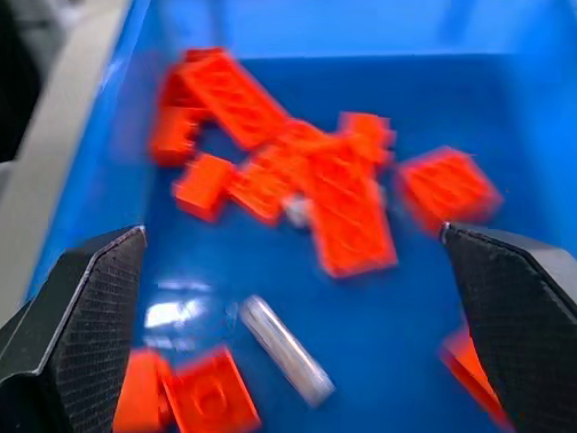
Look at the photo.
(1) If you measured the silver-grey battery near (311, 382) with a tape, what would you get along its longest side (centimeters)?
Solution: 4.9 centimeters
(2) Give your best guess for how wide the silver-grey battery near (311, 382) is. Give it in centimeters.
Solution: 1.2 centimeters
